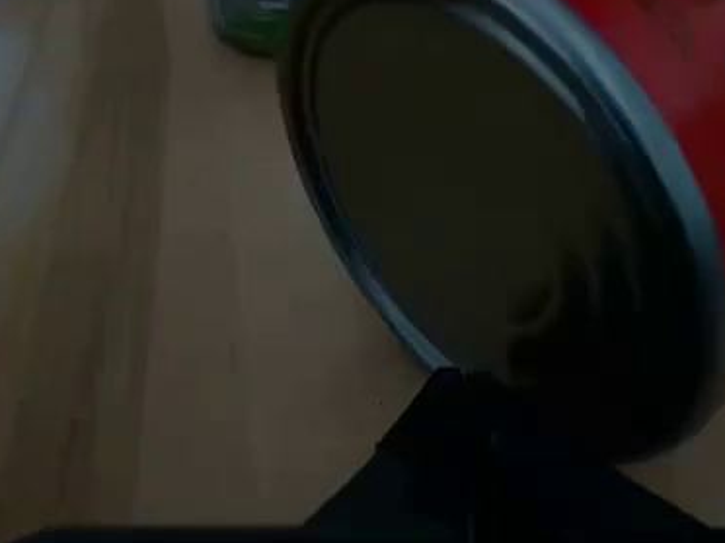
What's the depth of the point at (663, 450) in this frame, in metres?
0.084 metres

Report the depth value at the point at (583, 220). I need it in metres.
0.072 metres

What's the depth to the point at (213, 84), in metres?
0.214 metres

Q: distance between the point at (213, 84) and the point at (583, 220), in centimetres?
17.0 centimetres

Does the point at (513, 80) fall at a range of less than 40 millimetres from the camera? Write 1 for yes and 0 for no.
0

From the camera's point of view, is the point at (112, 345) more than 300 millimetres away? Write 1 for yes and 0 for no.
0

